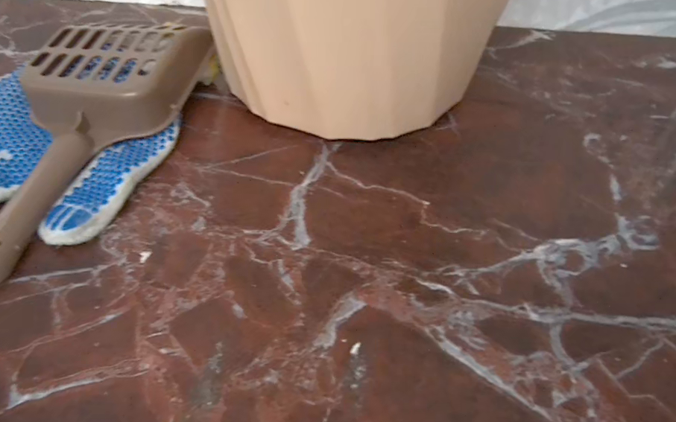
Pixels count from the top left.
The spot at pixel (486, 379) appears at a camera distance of 7.6 in.
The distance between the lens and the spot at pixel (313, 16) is 9.2 in.
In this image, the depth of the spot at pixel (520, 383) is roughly 7.6 in.
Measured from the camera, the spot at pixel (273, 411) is 6.9 in away.
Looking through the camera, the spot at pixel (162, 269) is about 8.5 in away.
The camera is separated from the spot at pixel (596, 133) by 12.4 in.
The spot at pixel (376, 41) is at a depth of 9.5 in.
